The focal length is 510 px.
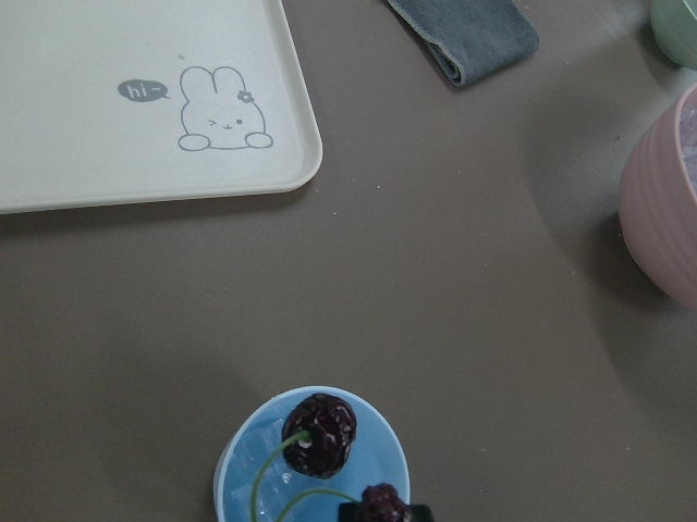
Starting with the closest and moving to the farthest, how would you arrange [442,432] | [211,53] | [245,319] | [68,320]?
[68,320]
[245,319]
[442,432]
[211,53]

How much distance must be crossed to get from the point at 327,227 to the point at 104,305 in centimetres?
13.7

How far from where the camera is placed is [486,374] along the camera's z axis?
33.5 centimetres

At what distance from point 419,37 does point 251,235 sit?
0.241 m

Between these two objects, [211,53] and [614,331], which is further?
[614,331]

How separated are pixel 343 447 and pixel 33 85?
26.1cm

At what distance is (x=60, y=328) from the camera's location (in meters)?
0.249

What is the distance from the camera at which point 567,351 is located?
368mm

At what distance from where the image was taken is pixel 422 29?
0.415 metres

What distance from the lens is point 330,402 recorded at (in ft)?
0.669

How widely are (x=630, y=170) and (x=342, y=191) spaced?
0.240 metres

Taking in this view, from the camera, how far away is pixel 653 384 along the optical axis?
39.0 cm

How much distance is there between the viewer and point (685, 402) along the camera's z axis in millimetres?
395

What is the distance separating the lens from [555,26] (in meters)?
0.508

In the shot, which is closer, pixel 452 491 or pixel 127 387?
pixel 127 387

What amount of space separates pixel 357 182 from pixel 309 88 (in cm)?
7.8

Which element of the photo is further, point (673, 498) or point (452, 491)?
point (673, 498)

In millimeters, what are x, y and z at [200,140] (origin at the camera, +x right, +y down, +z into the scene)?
(-91, -76, 312)

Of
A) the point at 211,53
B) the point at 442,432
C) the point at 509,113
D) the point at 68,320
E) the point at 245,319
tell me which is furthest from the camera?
the point at 509,113

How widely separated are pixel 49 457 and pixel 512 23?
48.0 centimetres

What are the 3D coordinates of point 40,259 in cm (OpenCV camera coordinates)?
(-15.6, -0.2, 25.7)

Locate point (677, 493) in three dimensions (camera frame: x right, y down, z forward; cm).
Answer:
(23.7, 16.5, 36.2)

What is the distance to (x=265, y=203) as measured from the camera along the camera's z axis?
316 millimetres
